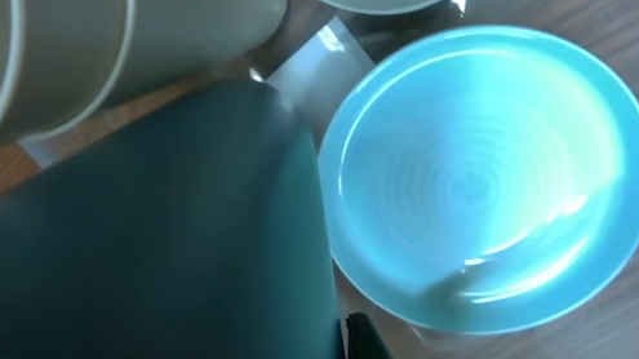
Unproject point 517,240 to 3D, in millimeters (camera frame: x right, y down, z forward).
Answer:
(125, 39, 258)

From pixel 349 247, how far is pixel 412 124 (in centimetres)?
8.7

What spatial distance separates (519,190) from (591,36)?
9.5 cm

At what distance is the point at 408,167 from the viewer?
257 mm

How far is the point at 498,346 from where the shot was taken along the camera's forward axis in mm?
310

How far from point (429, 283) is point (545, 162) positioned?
106 mm

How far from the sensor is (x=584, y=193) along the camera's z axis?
0.783 feet

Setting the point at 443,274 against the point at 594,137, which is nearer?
the point at 594,137

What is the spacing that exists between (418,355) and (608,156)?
0.203m

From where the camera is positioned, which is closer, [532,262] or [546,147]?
[546,147]

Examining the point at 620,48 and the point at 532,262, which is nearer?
the point at 620,48

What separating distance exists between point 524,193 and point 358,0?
0.492ft

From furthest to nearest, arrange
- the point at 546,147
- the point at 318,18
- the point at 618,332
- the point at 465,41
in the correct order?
the point at 618,332 > the point at 318,18 > the point at 546,147 > the point at 465,41

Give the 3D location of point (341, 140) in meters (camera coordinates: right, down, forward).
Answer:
(0.013, -0.023, 0.245)

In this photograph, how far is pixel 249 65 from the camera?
0.273 meters

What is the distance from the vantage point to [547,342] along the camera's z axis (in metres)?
0.300

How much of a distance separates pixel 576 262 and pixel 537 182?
0.057 m

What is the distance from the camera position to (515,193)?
24.9 cm

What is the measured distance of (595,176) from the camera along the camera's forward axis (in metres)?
0.233

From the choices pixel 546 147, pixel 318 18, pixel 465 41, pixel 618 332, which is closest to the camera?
pixel 465 41

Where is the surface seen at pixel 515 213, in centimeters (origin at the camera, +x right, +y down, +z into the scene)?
(12.2, 2.1, 25.3)

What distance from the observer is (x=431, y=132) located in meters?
0.246

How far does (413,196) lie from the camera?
0.263 m
